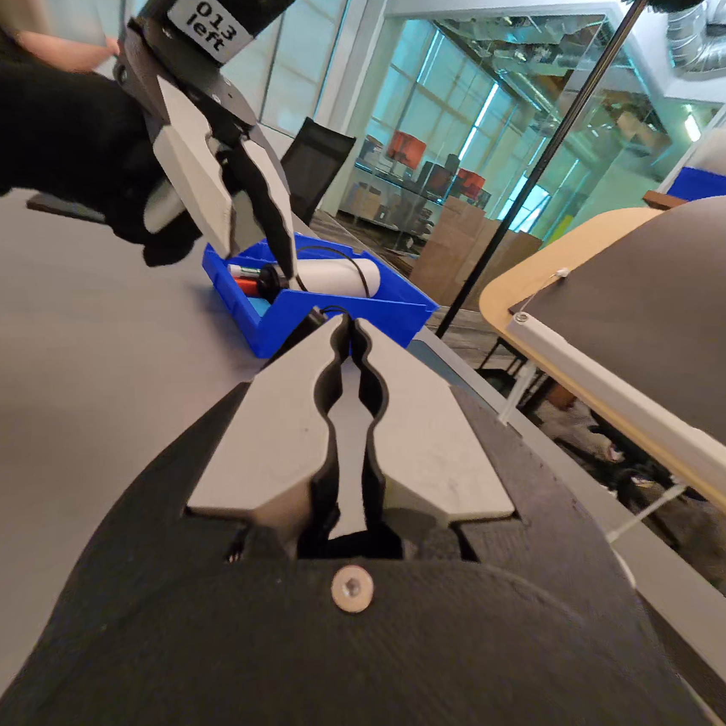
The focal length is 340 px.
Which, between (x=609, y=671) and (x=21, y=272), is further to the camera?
(x=21, y=272)

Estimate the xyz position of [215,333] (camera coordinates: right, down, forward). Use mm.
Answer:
(-185, -38, 417)

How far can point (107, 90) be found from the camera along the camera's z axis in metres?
0.19

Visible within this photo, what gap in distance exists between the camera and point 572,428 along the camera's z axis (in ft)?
7.93

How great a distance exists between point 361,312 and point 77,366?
30.0 centimetres

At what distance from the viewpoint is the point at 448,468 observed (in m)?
0.07

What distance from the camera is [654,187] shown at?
3.91m

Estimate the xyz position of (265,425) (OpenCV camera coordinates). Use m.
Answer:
(-0.024, 0.015, 0.082)

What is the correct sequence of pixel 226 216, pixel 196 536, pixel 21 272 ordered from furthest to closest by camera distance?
pixel 21 272
pixel 226 216
pixel 196 536

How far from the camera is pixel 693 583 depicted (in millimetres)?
409

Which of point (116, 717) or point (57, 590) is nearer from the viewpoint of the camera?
point (116, 717)

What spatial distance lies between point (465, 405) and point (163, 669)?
0.245 feet

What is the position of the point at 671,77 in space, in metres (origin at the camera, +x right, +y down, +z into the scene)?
(2.692, -2.515, 3.036)

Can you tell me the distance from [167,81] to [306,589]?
238 millimetres

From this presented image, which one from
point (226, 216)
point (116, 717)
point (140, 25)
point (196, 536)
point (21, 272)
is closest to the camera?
point (116, 717)

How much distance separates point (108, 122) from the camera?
18.5 cm

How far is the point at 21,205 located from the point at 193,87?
19.53 inches

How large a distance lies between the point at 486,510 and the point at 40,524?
0.26m

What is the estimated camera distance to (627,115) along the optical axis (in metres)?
4.02

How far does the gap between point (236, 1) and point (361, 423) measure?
1.153 ft

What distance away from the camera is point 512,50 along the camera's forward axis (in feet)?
14.05

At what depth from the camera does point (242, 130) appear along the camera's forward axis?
214 mm

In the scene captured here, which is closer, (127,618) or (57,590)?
(127,618)
